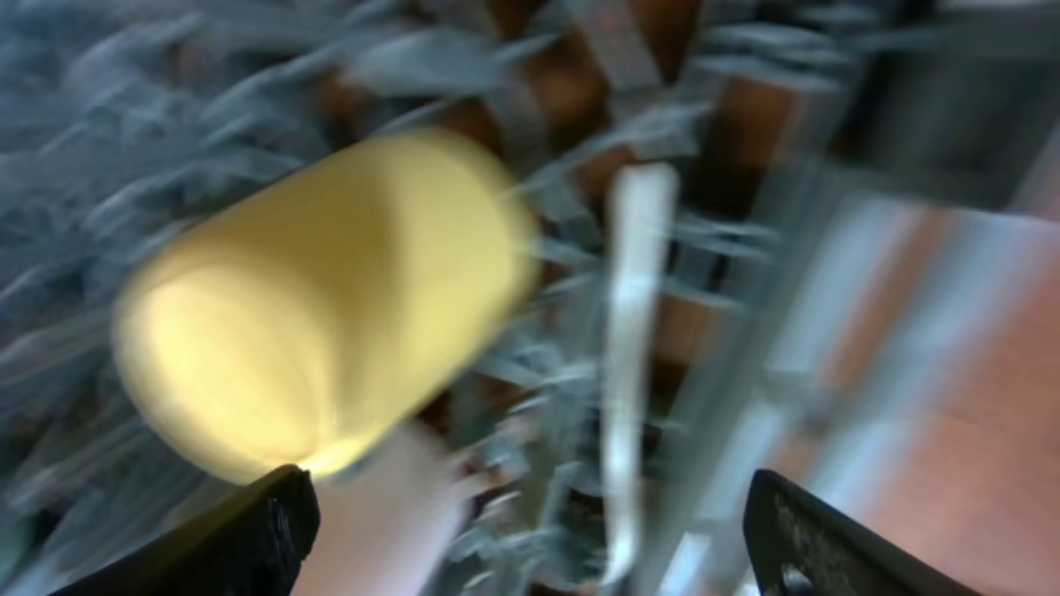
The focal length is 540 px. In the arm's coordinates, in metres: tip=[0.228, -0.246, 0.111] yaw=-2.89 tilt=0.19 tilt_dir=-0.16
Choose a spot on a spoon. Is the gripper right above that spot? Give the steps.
Spoon: pixel (638, 331)
Where the gripper would land: (577, 289)
Gap right in the picture ~ 0.023 m
Gap up in the picture ~ -0.015 m
Picture right, in the arm's axes = (cos(yaw), sin(yaw)) = (cos(-2.89), sin(-2.89)) = (-0.969, -0.249)
Picture up, in the arm's axes = (-sin(yaw), cos(yaw)) = (0.249, -0.969)
Move = gap right * picture right + gap up * picture up = 0.023 * (-0.969, -0.249) + (-0.015) * (0.249, -0.969) = (-0.026, 0.009) m
Goal = tip + move = (0.228, -0.246) + (-0.026, 0.009) = (0.202, -0.237) m
Distance to move = sqrt((-0.026)**2 + 0.009**2) = 0.028 m
Lined up (within 0.02 m)? 0.028 >= 0.02, so no
